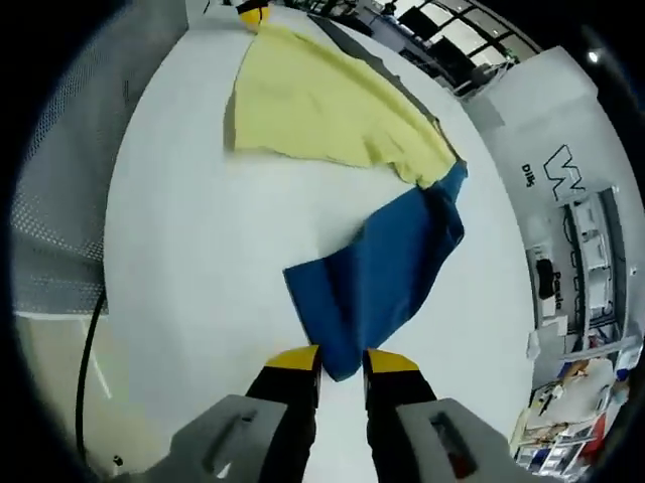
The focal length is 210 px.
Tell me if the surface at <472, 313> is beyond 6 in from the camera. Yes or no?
yes
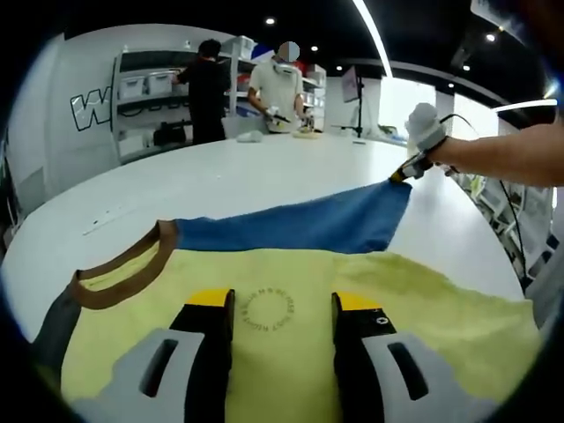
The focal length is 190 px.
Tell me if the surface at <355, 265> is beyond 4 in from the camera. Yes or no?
yes
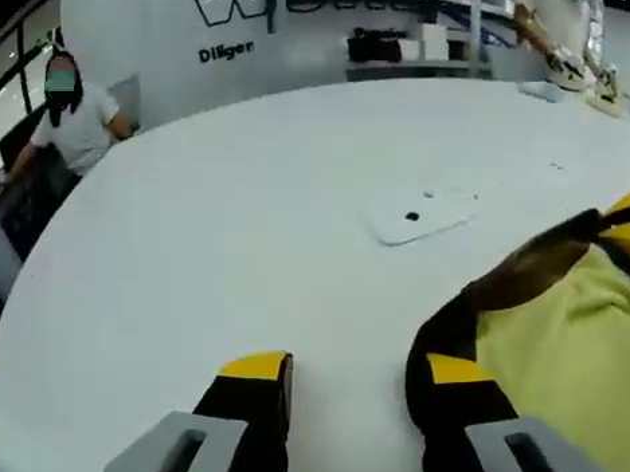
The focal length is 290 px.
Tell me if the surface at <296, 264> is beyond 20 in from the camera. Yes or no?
no
